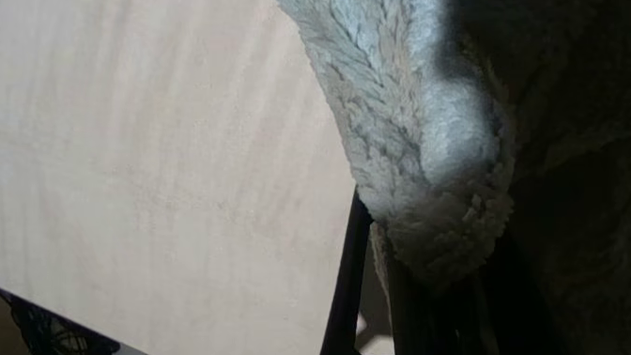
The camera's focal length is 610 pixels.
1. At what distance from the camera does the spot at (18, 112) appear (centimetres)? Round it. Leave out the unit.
23
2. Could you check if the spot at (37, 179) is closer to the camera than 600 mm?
Yes
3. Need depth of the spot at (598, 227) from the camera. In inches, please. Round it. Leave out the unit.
5
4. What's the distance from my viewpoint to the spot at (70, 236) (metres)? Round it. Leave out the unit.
0.24
